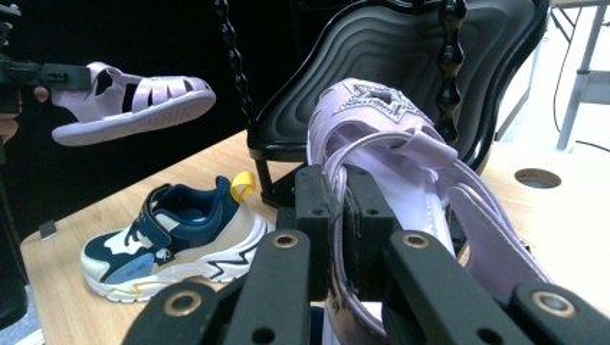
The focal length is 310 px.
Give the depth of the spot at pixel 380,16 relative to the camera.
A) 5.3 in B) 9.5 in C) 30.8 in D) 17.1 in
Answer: D)
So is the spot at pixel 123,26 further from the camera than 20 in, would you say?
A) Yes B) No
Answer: A)
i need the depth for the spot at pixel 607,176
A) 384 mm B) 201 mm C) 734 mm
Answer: A)
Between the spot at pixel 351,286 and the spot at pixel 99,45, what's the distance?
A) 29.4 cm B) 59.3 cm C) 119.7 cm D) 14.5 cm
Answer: C)
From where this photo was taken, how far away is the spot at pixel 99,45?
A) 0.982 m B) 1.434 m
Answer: A)
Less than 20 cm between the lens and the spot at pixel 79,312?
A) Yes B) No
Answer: B)
